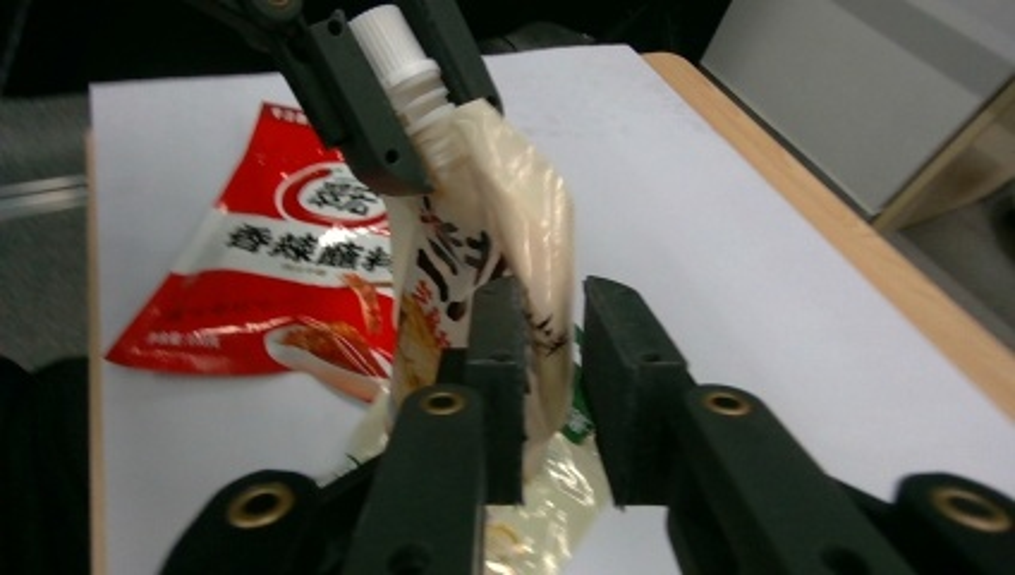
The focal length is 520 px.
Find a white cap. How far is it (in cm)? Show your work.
Position in the image: (396, 56)
Edge pixels: (370, 59), (412, 36)
Size in pixels = √((412 - 370)² + (59 - 36)²) = 48 px
Physical size ≈ 1.1 cm
Depth = focal length × physical size / size in pixels = 520 × 1.1 / 48 = 11.9 cm
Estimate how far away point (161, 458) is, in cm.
24.6
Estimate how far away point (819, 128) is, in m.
1.394
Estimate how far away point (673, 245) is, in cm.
38.8
